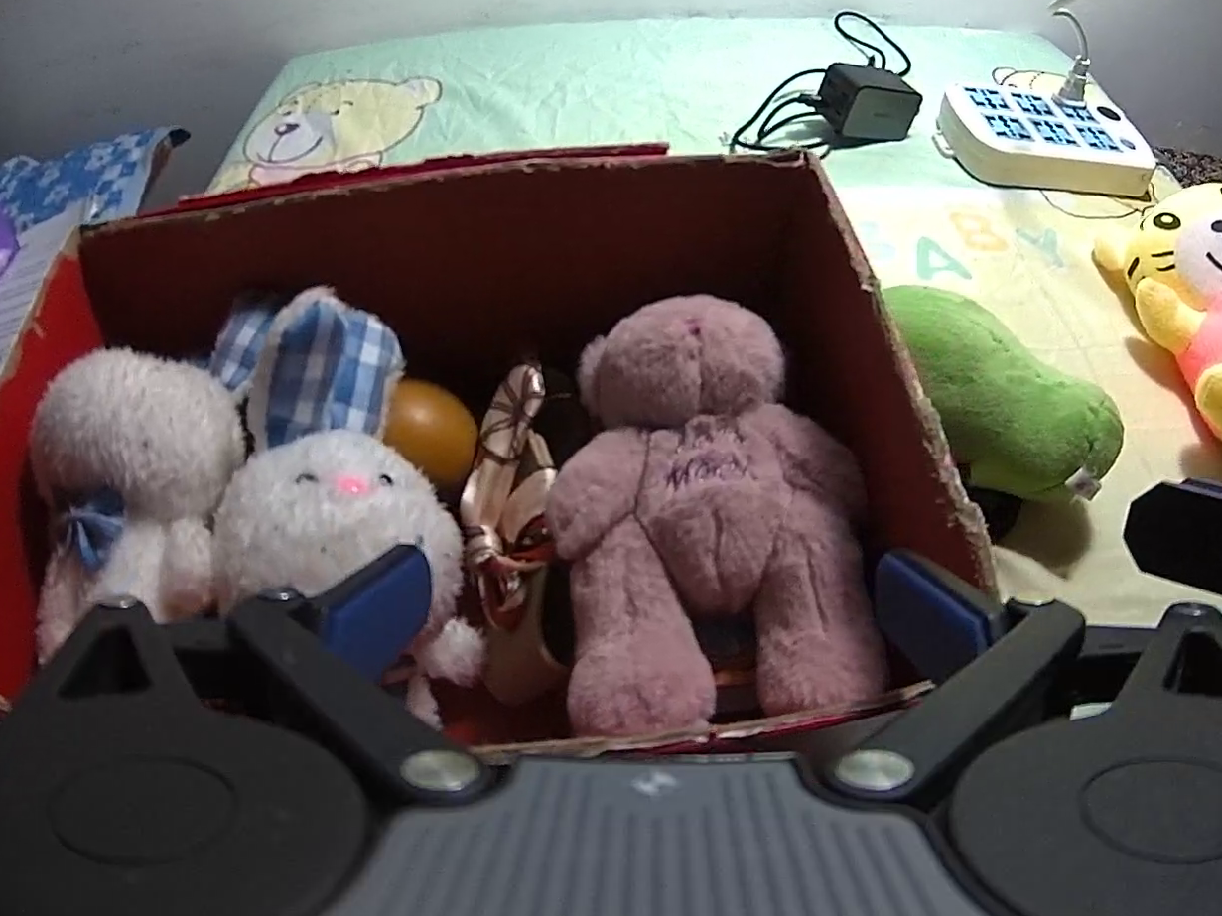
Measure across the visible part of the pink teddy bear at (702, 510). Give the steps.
Actual size ≈ 9.4 cm
Edge pixels: (551, 530), (863, 490)
Size in the image = √((863 - 551)² + (530 - 490)²) = 315 px
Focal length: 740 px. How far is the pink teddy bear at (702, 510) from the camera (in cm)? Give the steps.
Depth = focal length × actual size / size in the image = 740 × 9.4 / 315 = 22.1 cm
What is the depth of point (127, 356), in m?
0.186
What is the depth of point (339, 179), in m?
0.234
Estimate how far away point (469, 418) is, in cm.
27.9
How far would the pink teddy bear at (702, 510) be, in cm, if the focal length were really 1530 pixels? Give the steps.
Depth = focal length × actual size / size in the image = 1530 × 9.4 / 315 = 45.7 cm
